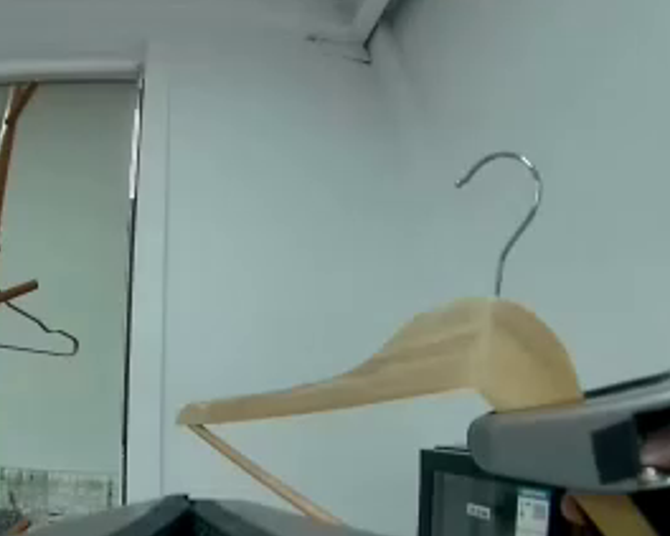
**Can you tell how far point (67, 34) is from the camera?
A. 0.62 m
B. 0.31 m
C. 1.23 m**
C. 1.23 m

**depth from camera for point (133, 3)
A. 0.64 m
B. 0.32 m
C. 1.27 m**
C. 1.27 m

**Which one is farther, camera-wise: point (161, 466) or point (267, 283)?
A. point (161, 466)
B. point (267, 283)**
B. point (267, 283)

